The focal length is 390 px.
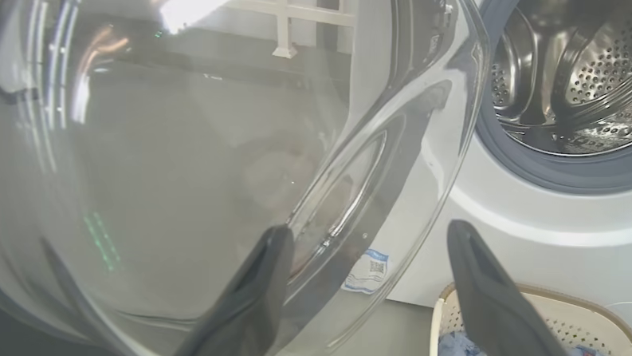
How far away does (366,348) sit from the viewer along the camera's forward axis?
62.4 centimetres

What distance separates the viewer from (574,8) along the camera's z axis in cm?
60.2

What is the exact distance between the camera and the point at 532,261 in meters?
0.532

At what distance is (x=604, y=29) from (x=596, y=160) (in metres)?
0.308

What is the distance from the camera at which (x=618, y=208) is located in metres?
0.465

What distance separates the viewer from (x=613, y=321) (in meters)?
0.503

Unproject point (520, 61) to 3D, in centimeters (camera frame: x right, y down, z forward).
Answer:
(37.5, -21.6, 67.7)

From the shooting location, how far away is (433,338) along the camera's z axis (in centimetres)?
46.9

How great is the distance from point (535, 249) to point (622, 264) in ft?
0.405

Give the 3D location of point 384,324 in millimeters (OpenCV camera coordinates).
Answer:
(112, 240, 653)

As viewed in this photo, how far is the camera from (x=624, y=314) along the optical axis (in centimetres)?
54.9

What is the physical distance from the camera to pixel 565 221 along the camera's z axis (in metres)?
0.497

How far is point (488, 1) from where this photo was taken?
0.357m

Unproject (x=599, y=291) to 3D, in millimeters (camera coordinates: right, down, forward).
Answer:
(416, 170, 534)

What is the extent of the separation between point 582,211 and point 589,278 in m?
0.115
